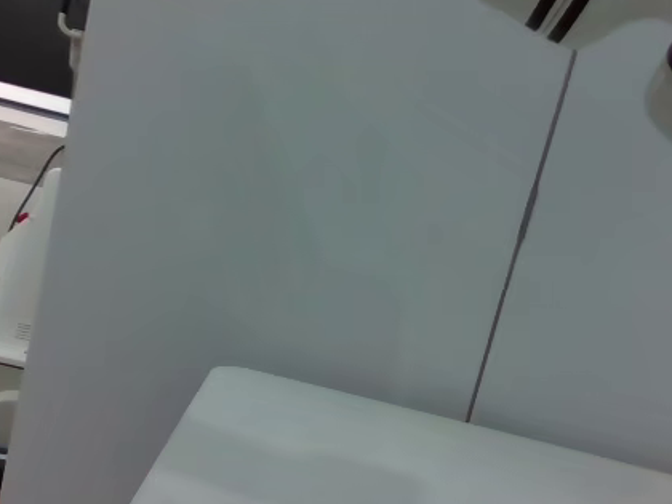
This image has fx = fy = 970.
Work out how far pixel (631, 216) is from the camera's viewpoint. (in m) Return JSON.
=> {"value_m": 0.780}
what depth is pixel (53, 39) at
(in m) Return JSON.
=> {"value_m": 4.937}
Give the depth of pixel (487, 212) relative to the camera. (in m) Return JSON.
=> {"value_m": 0.783}
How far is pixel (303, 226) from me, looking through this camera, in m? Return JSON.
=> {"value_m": 0.792}
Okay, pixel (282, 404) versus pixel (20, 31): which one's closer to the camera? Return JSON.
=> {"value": "pixel (282, 404)"}
